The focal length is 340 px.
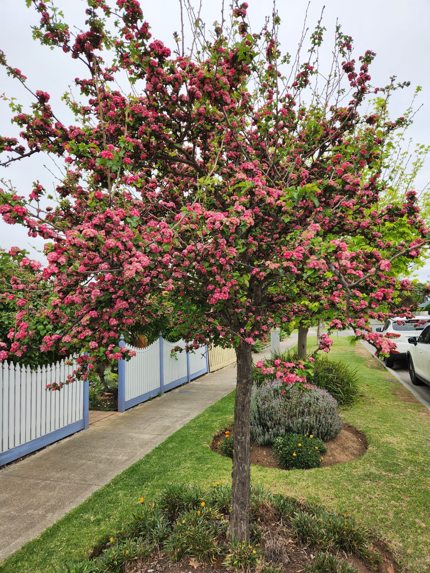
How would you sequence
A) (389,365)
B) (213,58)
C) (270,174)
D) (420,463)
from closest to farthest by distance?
1. (213,58)
2. (270,174)
3. (420,463)
4. (389,365)

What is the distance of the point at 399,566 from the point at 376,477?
1767 millimetres

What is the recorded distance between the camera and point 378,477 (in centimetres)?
484

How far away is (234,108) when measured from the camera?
310 cm

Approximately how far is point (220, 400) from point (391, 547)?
5.56 m

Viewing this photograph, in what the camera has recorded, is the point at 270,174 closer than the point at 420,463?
Yes

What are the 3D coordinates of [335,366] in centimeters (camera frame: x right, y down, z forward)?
(317, 210, 906)

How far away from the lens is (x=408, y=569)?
311 centimetres

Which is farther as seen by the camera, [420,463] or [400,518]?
[420,463]

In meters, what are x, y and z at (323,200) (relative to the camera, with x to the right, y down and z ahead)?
(0.83, -0.65, 2.61)

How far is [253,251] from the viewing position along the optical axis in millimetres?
3090

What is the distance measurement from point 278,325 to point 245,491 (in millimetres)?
1943

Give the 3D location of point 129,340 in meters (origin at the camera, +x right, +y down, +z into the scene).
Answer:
(-0.87, 0.54, 3.50)

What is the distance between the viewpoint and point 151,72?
105 inches

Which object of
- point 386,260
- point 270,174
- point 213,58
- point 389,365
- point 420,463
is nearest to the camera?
point 386,260

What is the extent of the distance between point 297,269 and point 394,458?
4.67m

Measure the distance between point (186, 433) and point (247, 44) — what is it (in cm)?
606

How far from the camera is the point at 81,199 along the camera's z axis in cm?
294

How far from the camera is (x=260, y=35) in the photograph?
331 centimetres

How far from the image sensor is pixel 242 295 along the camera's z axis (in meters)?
3.57

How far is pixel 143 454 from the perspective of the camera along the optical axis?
18.5 feet

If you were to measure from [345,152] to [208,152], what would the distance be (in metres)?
1.27

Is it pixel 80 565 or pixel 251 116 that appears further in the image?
pixel 251 116
